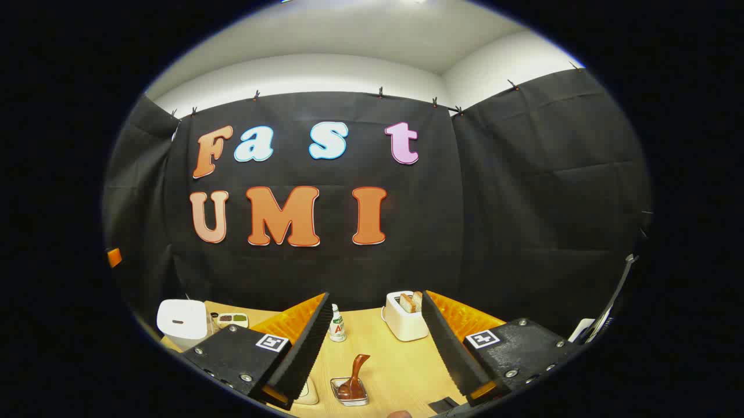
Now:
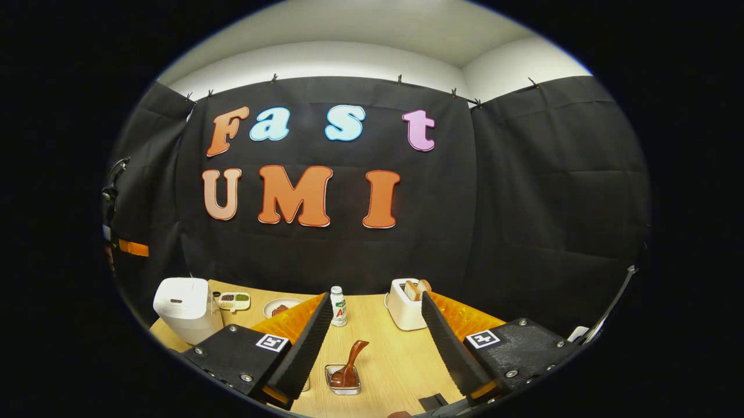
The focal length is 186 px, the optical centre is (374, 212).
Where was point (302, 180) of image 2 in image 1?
[289, 201]
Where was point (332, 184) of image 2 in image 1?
[319, 204]
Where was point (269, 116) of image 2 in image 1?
[253, 135]
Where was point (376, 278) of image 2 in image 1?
[371, 293]
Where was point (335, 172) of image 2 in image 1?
[321, 191]
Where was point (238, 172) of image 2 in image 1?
[225, 194]
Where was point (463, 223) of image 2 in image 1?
[452, 232]
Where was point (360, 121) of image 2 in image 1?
[343, 137]
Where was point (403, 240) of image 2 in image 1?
[393, 254]
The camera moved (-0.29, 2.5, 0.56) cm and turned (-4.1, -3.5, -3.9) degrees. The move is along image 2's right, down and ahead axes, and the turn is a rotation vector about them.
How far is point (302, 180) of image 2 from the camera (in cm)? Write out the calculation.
Match in image 1: (289, 201)
Lens distortion: small
With the camera's turn undone = (289, 201) rotated by (4.1, 3.5, 3.9) degrees = (303, 183)
Shift in y = 183 − 180 = 3 px, too small to triangulate
Depth by eye ≈ 80.8 cm
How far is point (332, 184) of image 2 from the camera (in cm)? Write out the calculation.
Match in image 1: (319, 204)
Lens distortion: small
With the camera's turn undone = (319, 204) rotated by (4.1, 3.5, 3.9) degrees = (332, 188)
Shift in y = 188 − 184 = 4 px, too small to triangulate
Depth by eye ≈ 83.8 cm
